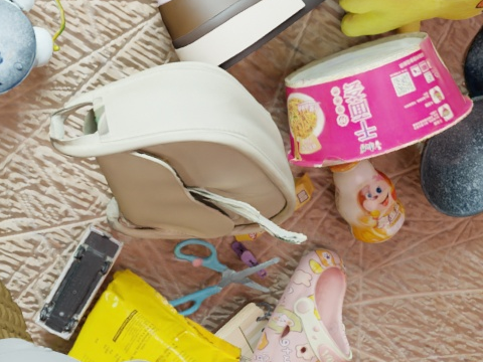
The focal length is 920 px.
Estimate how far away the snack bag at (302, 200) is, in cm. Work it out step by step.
Edges: (240, 242), (309, 175)
Actual span ≈ 9.9 cm
Span in pixels = √((309 − 240)² + (242 − 175)²) = 96 px
Distance = focal length × actual span ÷ span in pixels = 920 × 9.9 ÷ 96 = 94.9 cm
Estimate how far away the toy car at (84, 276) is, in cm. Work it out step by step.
Edges: (107, 233), (50, 333)
Actual span ≈ 11.2 cm
Span in pixels = √((107 − 50)² + (333 − 233)²) = 115 px
Distance = focal length × actual span ÷ span in pixels = 920 × 11.2 ÷ 115 = 89.6 cm
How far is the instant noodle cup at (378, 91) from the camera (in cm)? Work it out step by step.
Edges: (289, 158), (470, 98)
Actual span ≈ 17.8 cm
Span in pixels = √((470 − 289)² + (158 − 98)²) = 191 px
Distance = focal length × actual span ÷ span in pixels = 920 × 17.8 ÷ 191 = 85.7 cm
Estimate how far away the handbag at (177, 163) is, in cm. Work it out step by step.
Edges: (51, 142), (284, 143)
Actual span ≈ 20.3 cm
Span in pixels = √((284 − 51)² + (143 − 142)²) = 233 px
Distance = focal length × actual span ÷ span in pixels = 920 × 20.3 ÷ 233 = 80.2 cm
